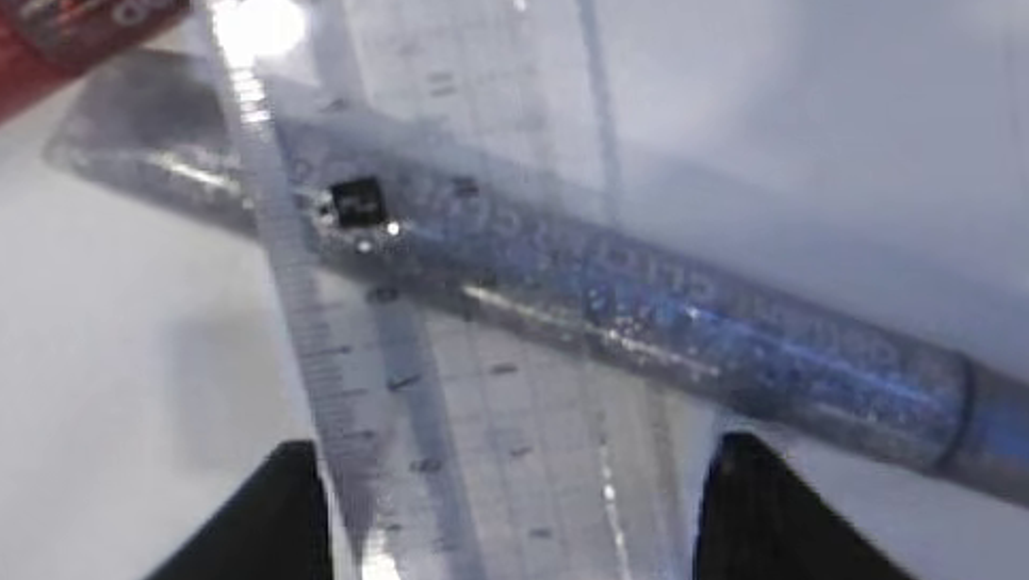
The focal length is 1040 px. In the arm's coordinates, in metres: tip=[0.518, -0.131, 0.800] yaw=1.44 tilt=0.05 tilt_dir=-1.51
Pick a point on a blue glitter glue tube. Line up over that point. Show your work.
Blue glitter glue tube: pixel (684, 301)
Spot straight below the gripper: (507, 467)
Offset right in the image ≈ 0.018 m
Offset up in the image ≈ 0.025 m
Image right, in the arm's axes = (cos(yaw), sin(yaw)) = (cos(1.44), sin(1.44)) = (0.130, 0.991)
Image up, in the arm's axes = (-sin(yaw), cos(yaw)) = (-0.991, 0.130)
Move = offset right × image right + offset up × image up = 0.018 × (0.130, 0.991) + 0.025 × (-0.991, 0.130) = (-0.022, 0.021) m
Goal = tip + move = (0.518, -0.131) + (-0.022, 0.021) = (0.496, -0.110) m
Distance to move = √((-0.022)² + 0.021²) = 0.030 m
Already lined up (within 0.02 m)? 0.030 ≥ 0.02, so no
